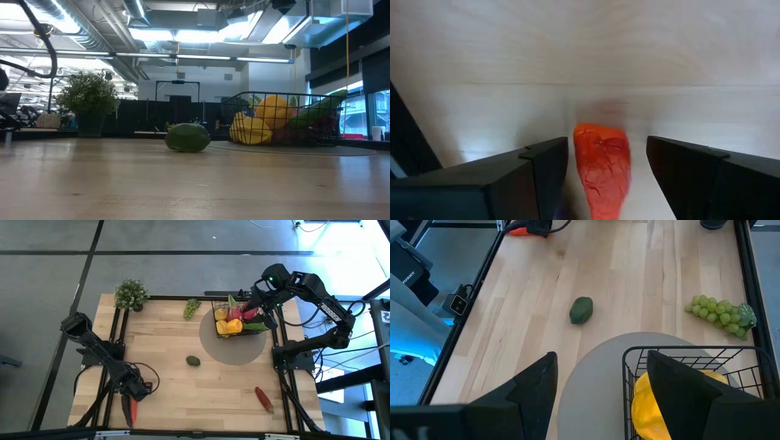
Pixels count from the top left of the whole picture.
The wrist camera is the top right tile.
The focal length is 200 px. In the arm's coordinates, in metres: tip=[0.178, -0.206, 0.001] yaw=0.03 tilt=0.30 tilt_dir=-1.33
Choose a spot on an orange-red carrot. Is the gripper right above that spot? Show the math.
Orange-red carrot: at (601, 168)
Spot straight below the gripper: (605, 146)
Error right in the picture: about -0.002 m
Error up in the picture: about -0.005 m
Picture right, in the arm's axes = (cos(yaw), sin(yaw)) = (cos(0.03), sin(0.03)) = (1.000, 0.030)
Picture up, in the arm's axes = (-sin(yaw), cos(yaw)) = (-0.030, 1.000)
Move = error right * picture right + error up * picture up = -0.002 * (1.000, 0.030) + (-0.005) * (-0.030, 1.000) = (-0.002, -0.005) m
Target = tip + move = (0.178, -0.206) + (-0.002, -0.005) = (0.176, -0.211) m
Distance to move = sqrt((-0.002)^2 + (-0.005)^2) = 0.005 m
Lined up (within 0.02 m)? 0.005 < 0.02, so yes
